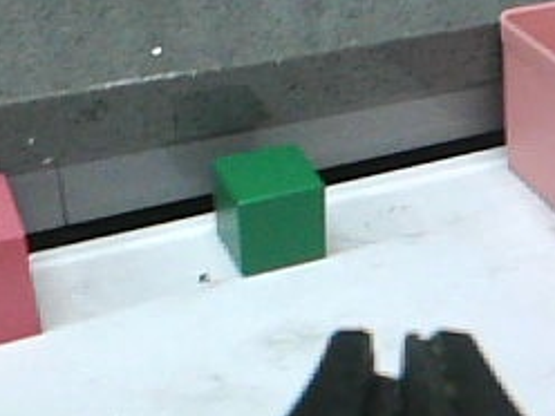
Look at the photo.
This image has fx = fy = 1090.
- The green cube at pixel (269,200) — how wide is it in reality (inches)?
= 2.3
- Camera distance of the green cube at pixel (269,200) (inches)?
= 22.3
